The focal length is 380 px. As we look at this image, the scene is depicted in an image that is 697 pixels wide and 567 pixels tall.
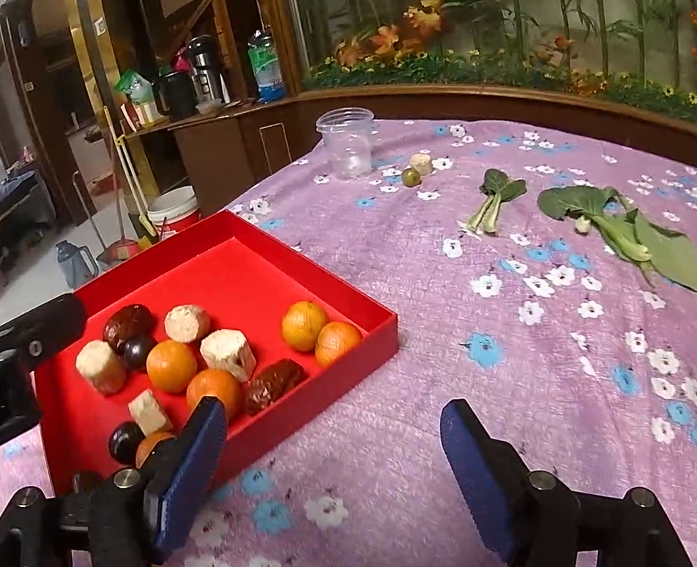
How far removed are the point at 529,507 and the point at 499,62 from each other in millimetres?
1411

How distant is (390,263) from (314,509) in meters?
0.22

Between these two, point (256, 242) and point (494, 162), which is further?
point (494, 162)

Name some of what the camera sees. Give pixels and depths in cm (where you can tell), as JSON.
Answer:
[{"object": "clear plastic cup", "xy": [347, 142]}, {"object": "red tray", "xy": [374, 338], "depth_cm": 22.2}, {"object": "small green fruit", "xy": [410, 177], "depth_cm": 44.2}, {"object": "purple flowered tablecloth", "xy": [460, 310], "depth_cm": 26.9}]

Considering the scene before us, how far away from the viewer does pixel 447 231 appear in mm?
339

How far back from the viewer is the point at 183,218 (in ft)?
5.93

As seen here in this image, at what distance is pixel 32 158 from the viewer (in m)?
2.57

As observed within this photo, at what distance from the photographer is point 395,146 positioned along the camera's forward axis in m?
0.57

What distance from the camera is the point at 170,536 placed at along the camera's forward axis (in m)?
0.06

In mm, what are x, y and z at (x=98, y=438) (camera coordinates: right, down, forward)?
(-172, 105, 201)

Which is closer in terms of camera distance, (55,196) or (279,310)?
(279,310)

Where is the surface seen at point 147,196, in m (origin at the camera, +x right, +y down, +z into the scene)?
(-1.179, -0.528, 1.960)

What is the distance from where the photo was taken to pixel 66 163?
2723 millimetres

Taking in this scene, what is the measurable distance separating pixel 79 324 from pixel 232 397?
4.20 inches

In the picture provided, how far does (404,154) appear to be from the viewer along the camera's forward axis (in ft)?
1.80

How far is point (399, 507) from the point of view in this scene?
0.16 meters

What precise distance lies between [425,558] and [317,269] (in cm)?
20.5

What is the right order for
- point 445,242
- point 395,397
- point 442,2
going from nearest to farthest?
point 395,397, point 445,242, point 442,2
